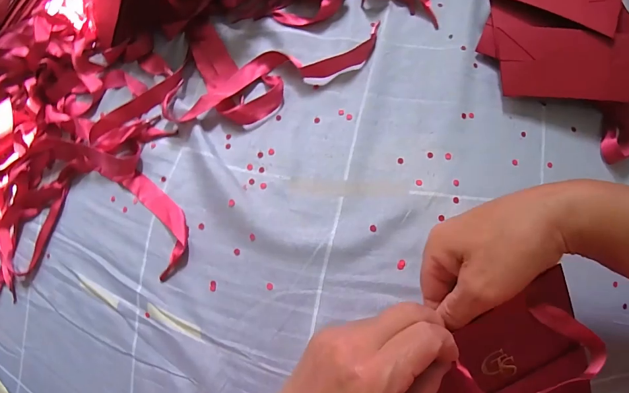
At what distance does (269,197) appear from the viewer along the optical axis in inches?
13.46

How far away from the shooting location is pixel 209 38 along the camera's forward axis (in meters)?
0.40

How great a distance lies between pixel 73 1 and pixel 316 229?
18.81 inches

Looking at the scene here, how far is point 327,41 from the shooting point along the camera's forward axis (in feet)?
1.27

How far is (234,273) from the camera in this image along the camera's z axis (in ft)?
1.07

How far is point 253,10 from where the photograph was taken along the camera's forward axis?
413 millimetres

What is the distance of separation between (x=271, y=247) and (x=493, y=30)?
0.29 metres

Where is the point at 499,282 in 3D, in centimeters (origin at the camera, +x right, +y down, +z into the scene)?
(9.9, 4.4, 19.9)

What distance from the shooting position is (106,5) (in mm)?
377

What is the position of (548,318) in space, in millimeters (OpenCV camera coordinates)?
(159, 80, 235)

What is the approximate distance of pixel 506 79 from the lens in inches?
13.12

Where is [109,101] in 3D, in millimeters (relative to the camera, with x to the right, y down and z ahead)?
(-232, -116, 411)

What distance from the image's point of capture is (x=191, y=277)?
0.33 meters

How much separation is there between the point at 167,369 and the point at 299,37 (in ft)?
1.10

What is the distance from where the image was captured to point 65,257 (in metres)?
0.36

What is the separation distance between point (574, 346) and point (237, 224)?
290mm

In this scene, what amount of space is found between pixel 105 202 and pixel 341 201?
234 millimetres
